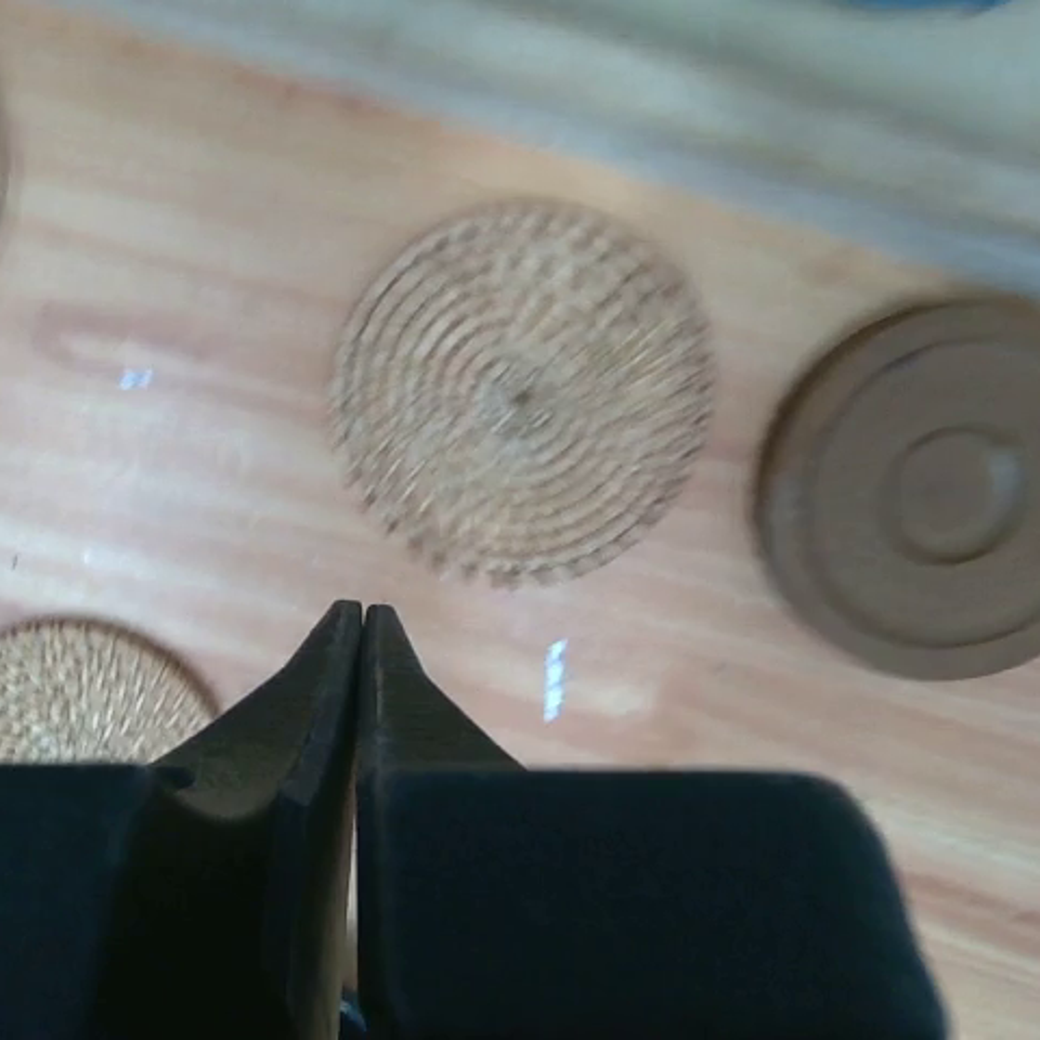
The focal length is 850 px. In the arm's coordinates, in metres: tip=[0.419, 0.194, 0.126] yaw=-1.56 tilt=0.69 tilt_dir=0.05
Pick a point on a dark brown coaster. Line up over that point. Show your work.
Dark brown coaster: pixel (928, 497)
Spot straight below the gripper: (386, 519)
Error right in the image ≈ 0.155 m
Error up in the image ≈ 0.009 m
Image right, in the arm's axes = (cos(yaw), sin(yaw)) = (cos(-1.56), sin(-1.56)) = (0.011, -1.000)
Image up, in the arm's axes = (-sin(yaw), cos(yaw)) = (1.000, 0.011)
Move = error right × image right + error up × image up = 0.155 × (0.011, -1.000) + 0.009 × (1.000, 0.011) = (0.011, -0.155) m
Target = tip + move = (0.419, 0.194) + (0.011, -0.155) = (0.430, 0.039) m
Distance to move = √(0.011² + (-0.155)²) = 0.155 m
Already lined up (within 0.02 m)? 0.155 ≥ 0.02, so no
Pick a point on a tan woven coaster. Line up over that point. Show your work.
Tan woven coaster: pixel (523, 380)
Spot straight below the gripper: (386, 519)
Error right in the image ≈ 0.038 m
Error up in the image ≈ 0.041 m
Image right, in the arm's axes = (cos(yaw), sin(yaw)) = (cos(-1.56), sin(-1.56)) = (0.011, -1.000)
Image up, in the arm's axes = (-sin(yaw), cos(yaw)) = (1.000, 0.011)
Move = error right × image right + error up × image up = 0.038 × (0.011, -1.000) + 0.041 × (1.000, 0.011) = (0.041, -0.038) m
Target = tip + move = (0.419, 0.194) + (0.041, -0.038) = (0.460, 0.156) m
Distance to move = √(0.041² + (-0.038)²) = 0.056 m
Already lined up (within 0.02 m)? 0.056 ≥ 0.02, so no
